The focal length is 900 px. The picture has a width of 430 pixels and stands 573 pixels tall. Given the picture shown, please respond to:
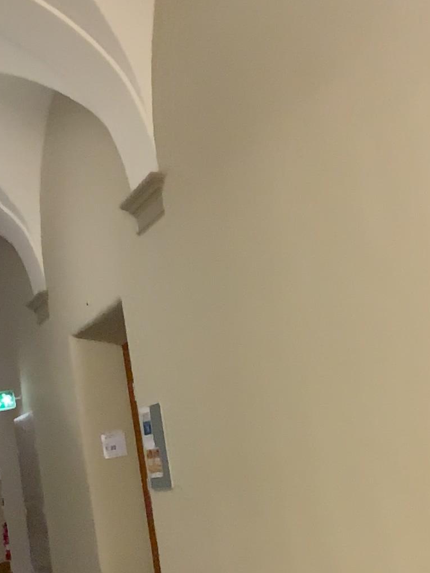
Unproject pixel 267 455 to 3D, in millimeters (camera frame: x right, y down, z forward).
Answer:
(276, 885, 4654)

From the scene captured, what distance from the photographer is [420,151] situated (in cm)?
338

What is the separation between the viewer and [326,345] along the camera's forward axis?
13.3ft

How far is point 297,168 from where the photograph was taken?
13.8ft

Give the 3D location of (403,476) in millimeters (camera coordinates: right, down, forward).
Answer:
(763, 770, 3584)

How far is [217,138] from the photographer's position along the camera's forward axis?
4978 millimetres

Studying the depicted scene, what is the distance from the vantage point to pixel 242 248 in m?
4.77

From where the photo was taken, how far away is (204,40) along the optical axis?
507 centimetres

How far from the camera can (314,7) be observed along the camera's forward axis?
3.99 metres

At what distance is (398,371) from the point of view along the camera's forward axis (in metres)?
3.57

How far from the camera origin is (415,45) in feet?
11.0
